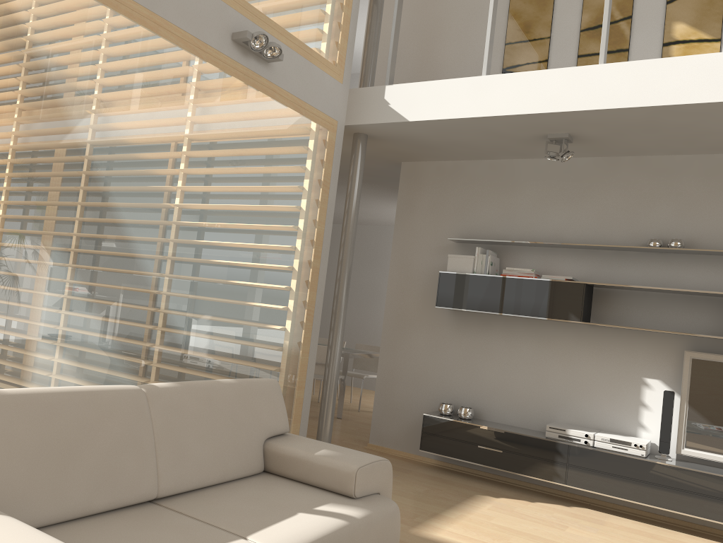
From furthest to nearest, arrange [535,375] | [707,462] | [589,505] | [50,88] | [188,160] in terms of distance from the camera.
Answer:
1. [535,375]
2. [589,505]
3. [707,462]
4. [188,160]
5. [50,88]

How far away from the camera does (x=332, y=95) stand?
190 inches

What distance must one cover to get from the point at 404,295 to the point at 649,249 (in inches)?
83.5

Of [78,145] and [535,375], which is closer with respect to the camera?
[78,145]

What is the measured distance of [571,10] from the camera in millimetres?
5298

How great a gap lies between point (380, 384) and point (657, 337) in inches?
94.5

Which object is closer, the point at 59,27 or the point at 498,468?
the point at 59,27

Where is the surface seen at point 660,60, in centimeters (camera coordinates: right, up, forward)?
(184, 129, 384)

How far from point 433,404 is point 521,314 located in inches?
47.4

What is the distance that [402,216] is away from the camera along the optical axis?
590 cm

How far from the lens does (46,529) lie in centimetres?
201

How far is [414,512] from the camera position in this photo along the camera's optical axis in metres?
4.04

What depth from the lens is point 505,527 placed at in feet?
13.0

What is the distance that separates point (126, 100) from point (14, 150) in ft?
2.20

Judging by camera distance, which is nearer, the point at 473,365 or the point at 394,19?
the point at 394,19

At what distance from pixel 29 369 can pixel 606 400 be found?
3.95 m

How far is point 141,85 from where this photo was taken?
10.9ft

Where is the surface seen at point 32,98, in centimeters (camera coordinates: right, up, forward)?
(-149, 78, 284)

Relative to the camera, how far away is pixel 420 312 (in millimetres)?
5690

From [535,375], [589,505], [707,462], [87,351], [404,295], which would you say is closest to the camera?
[87,351]

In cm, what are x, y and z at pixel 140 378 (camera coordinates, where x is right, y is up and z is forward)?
(-122, -59, 346)

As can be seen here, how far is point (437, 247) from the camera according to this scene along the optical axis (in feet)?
18.6

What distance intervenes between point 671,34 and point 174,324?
4280 mm
